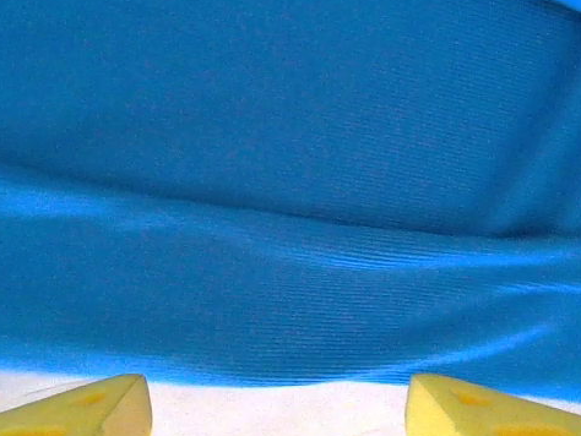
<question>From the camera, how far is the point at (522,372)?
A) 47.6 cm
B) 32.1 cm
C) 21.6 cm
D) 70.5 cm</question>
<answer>C) 21.6 cm</answer>
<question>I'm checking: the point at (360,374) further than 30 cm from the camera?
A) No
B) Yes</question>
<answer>A) No</answer>
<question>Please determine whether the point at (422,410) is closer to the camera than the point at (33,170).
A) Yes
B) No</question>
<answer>A) Yes</answer>
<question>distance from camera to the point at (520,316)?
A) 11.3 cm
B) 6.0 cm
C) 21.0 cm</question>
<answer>C) 21.0 cm</answer>
